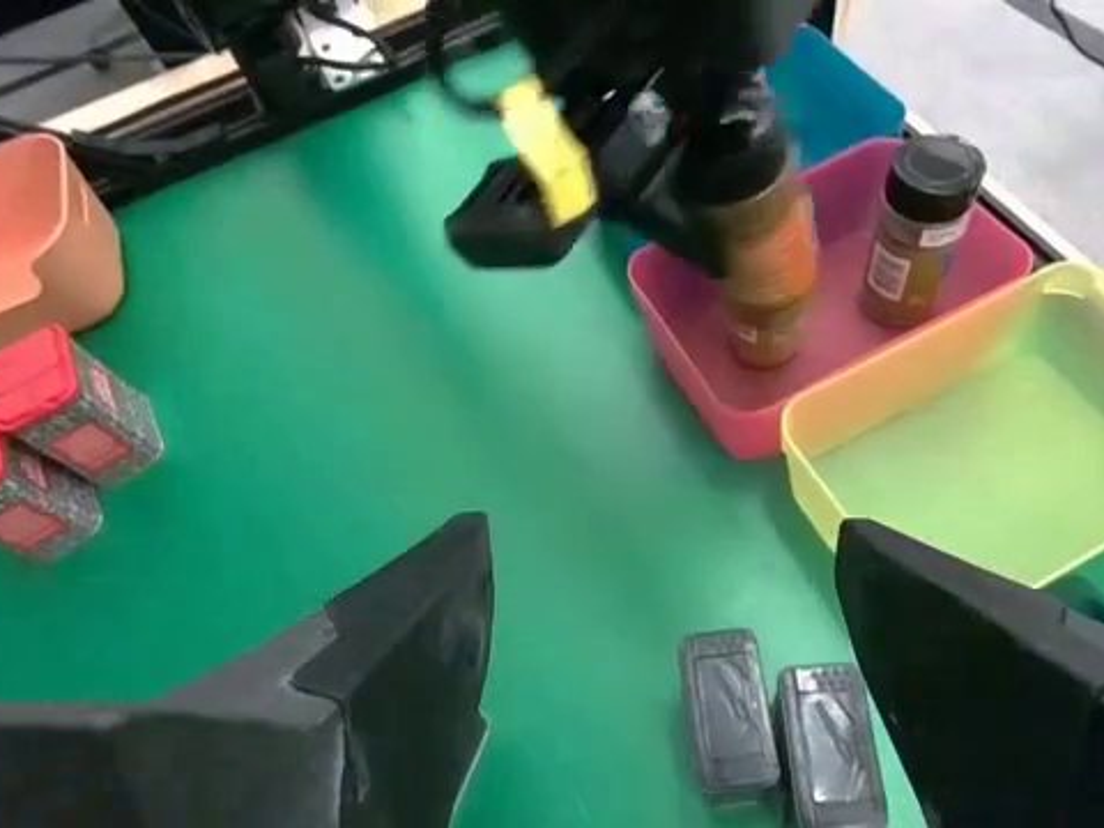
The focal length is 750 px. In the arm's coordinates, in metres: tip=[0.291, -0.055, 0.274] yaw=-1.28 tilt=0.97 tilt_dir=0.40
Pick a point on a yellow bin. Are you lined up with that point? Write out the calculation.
Yellow bin: at (1043, 422)
Where the gripper would land if lowered straight down: (715, 772)
Gap right in the picture ≈ 0.190 m
Gap up in the picture ≈ 0.181 m
Picture right, in the arm's axes = (cos(yaw), sin(yaw)) = (cos(-1.28), sin(-1.28)) = (0.287, -0.958)
Picture up, in the arm's axes = (-sin(yaw), cos(yaw)) = (0.958, 0.287)
Move = gap right × picture right + gap up × picture up = 0.190 × (0.287, -0.958) + 0.181 × (0.958, 0.287) = (0.228, -0.130) m
Goal = tip + move = (0.291, -0.055) + (0.228, -0.130) = (0.519, -0.185) m
Length of the move = √(0.228² + (-0.130)²) = 0.262 m
Lined up (within 0.02 m)? 0.262 ≥ 0.02, so no
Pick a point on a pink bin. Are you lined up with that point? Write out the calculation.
Pink bin: at (746, 417)
Where the gripper would land if lowered straight down: (715, 772)
Gap right in the picture ≈ 0.027 m
Gap up in the picture ≈ 0.161 m
Picture right, in the arm's axes = (cos(yaw), sin(yaw)) = (cos(-1.28), sin(-1.28)) = (0.287, -0.958)
Picture up, in the arm's axes = (-sin(yaw), cos(yaw)) = (0.958, 0.287)
Move = gap right × picture right + gap up × picture up = 0.027 × (0.287, -0.958) + 0.161 × (0.958, 0.287) = (0.162, 0.020) m
Goal = tip + move = (0.291, -0.055) + (0.162, 0.020) = (0.453, -0.035) m
Length of the move = √(0.162² + 0.020²) = 0.163 m
Lined up (within 0.02 m)? 0.163 ≥ 0.02, so no
